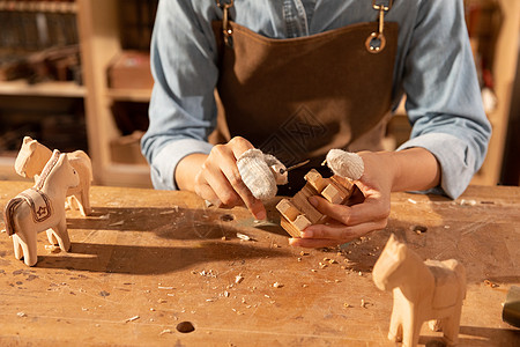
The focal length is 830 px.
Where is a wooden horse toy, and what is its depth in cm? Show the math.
Position in the image: (42, 209)
Endpoints: (19, 258), (66, 155)
Size in the image = √((66 - 19)² + (258 - 155)²) = 113 px
True size ≈ 12.5 cm
Distance from the camera = focal length × true size / size in the image = 830 × 12.5 / 113 = 91.8 cm
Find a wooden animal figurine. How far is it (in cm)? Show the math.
Position in the image: (304, 208)
Endpoints: (281, 224), (346, 178)
Size in the image = √((346 - 281)² + (224 - 178)²) = 80 px
True size ≈ 8.8 cm
Distance from the camera = focal length × true size / size in the image = 830 × 8.8 / 80 = 91.3 cm
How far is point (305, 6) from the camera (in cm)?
114.2
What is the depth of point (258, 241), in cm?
97.6
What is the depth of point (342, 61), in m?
1.163
